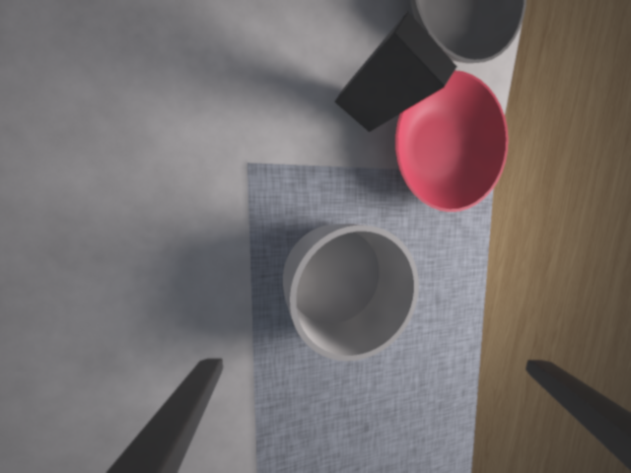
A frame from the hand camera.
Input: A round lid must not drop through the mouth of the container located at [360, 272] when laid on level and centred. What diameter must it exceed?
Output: 11.1 cm.
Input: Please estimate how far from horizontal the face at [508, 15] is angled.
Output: 56°.
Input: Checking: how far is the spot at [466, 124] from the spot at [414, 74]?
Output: 16.2 cm.
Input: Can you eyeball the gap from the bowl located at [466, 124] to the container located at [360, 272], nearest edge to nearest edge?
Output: 5.5 cm.
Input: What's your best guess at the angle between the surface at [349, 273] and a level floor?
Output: 0°.
